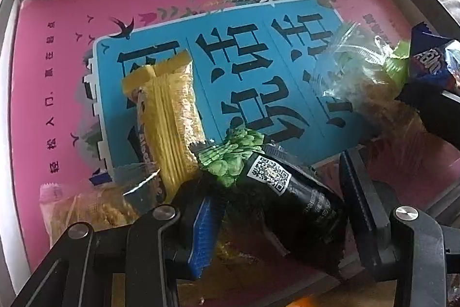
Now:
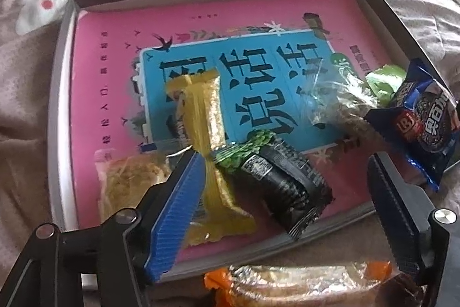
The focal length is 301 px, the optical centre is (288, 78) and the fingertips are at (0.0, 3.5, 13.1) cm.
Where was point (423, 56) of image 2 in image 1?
[452, 22]
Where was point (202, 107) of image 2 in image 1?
[169, 110]
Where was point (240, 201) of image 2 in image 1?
[239, 243]
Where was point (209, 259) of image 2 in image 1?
out of view
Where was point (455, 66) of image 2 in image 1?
out of view
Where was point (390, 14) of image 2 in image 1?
out of view
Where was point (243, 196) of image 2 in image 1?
[243, 234]
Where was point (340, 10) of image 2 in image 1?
out of view
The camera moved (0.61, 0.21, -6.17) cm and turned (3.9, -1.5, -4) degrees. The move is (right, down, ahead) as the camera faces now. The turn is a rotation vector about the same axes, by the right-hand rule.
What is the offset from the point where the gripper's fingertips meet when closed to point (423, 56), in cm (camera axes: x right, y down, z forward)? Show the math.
Match in image 1: (452, 22)
Lens distortion: too large to triangulate
Depth ~ 26.3 cm
Right of the camera ~ 12.7 cm
Down from the camera ~ -2.0 cm
From the fingertips = (right, down, depth) - fingertips = (12.7, -2.0, 26.3) - (0.0, 3.5, 13.1) = (12.7, -5.5, 13.2) cm
Would the fingertips close on that exact spot? no
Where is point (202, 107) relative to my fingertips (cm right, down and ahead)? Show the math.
Match in image 1: (169, 110)
Lens distortion: too large to triangulate
Depth ~ 18.2 cm
Right of the camera ~ -5.4 cm
Down from the camera ~ 1.9 cm
From the fingertips = (right, down, depth) - fingertips = (-5.4, 1.9, 18.2) - (0.0, 3.5, 13.1) = (-5.4, -1.6, 5.1) cm
Would the fingertips close on that exact spot? no
